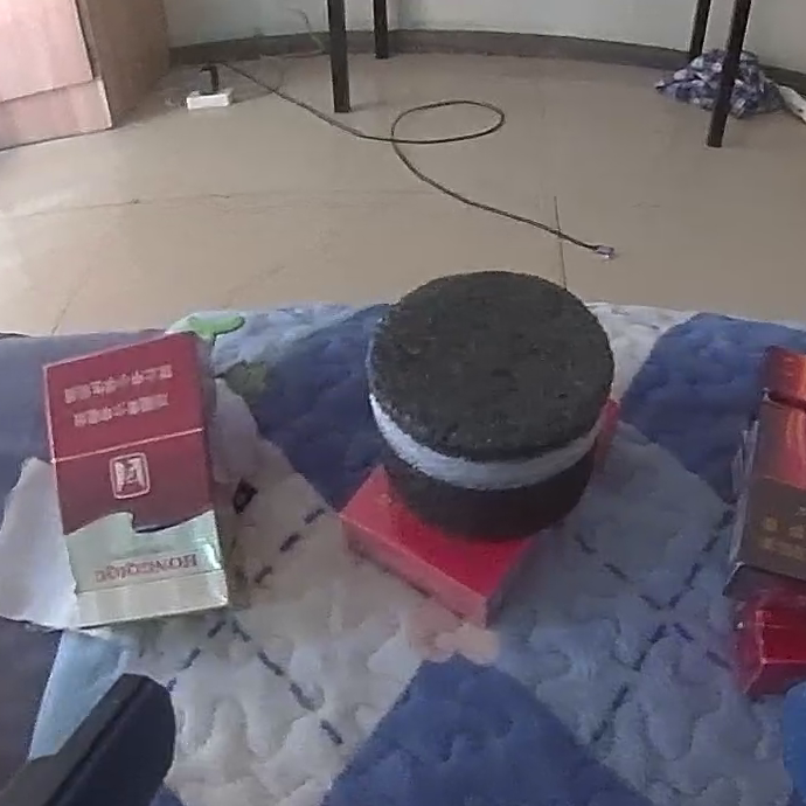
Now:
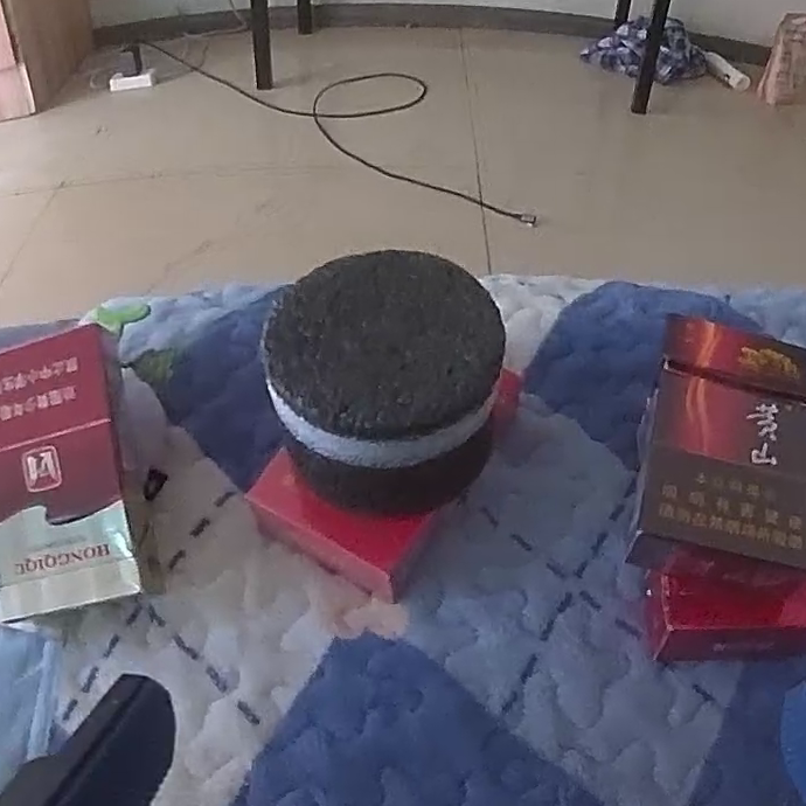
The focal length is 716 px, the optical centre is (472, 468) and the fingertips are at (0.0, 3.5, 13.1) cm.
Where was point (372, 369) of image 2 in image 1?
[480, 389]
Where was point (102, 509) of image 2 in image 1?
[191, 519]
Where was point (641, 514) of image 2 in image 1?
[742, 546]
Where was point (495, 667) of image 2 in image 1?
[586, 696]
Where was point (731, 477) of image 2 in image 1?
out of view
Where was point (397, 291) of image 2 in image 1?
[504, 313]
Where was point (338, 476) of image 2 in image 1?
[440, 496]
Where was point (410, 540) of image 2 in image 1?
[506, 564]
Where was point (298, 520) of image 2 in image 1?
[393, 540]
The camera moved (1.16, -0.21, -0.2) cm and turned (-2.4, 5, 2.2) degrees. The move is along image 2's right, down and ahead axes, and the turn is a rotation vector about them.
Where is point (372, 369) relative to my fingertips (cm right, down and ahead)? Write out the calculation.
In image 1: (480, 389)
Lens distortion: small
Without the rotation = (480, 389) rotated by (2.4, -5, -2.2) degrees = (414, 359)
Disparity in x = 414 - 372 = 42 px
Pixels from centre = 414 - 472 = -58 px
Depth = (focal length * move right - pixels from centre * move ahead) / disparity = (716 * 1.16 - (-58) * (-0.2)) / 42 = (830.56 - 11.6) / 42 = 818.96 / 42 = 19.5 cm
Right of the camera = (x - centre x) * depth / focal length = (372 - 472) * 19.5 / 716 = -2.7 cm
Down from the camera = (y - centre y) * depth / focal length = (369 - 468) * 19.5 / 716 = -2.7 cm
Offset = (right, down, depth) - fingertips = (-2.7, -2.7, 19.5) - (0.0, 3.5, 13.1) = (-2.7, -6.2, 6.4) cm
Between the fingers? no
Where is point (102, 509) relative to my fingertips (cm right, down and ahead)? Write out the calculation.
In image 1: (191, 519)
Lens distortion: too large to triangulate
Depth ~ 20.3 cm
Right of the camera ~ -11.6 cm
Down from the camera ~ 1.3 cm
Offset = (right, down, depth) - fingertips = (-11.6, 1.3, 20.3) - (0.0, 3.5, 13.1) = (-11.6, -2.2, 7.2) cm
Between the fingers? no
